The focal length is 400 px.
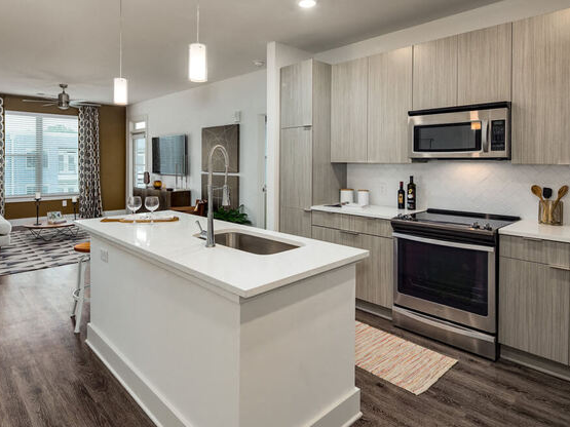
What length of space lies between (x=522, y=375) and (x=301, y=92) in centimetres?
295

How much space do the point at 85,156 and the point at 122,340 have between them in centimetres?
729

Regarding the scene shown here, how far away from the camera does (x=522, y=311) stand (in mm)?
2648

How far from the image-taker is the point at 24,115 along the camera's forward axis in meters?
7.88

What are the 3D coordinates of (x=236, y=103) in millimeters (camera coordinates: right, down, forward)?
(-727, -1654, 5947)

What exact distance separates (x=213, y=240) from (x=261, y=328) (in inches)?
26.6

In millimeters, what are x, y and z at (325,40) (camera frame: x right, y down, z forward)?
(415, -1805, 4174)

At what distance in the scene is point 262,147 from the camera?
5.60m

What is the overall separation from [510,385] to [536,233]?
0.94 m

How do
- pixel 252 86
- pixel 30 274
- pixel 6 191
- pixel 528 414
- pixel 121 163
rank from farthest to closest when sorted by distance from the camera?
pixel 121 163 → pixel 6 191 → pixel 252 86 → pixel 30 274 → pixel 528 414

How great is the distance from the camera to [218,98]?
20.7ft

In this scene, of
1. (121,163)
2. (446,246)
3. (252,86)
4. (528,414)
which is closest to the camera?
(528,414)

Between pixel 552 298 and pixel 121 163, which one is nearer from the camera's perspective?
pixel 552 298

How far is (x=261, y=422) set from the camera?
1654mm

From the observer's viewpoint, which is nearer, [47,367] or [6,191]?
[47,367]

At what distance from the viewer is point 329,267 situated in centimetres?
181

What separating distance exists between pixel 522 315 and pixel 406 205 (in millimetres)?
1444

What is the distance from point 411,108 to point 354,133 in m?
0.60

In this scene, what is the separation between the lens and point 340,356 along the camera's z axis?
2035 mm

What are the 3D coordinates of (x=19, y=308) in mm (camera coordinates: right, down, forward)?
(-2456, 877, 3593)

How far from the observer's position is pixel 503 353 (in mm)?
2807

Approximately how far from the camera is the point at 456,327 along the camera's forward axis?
9.63 feet

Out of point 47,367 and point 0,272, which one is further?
point 0,272
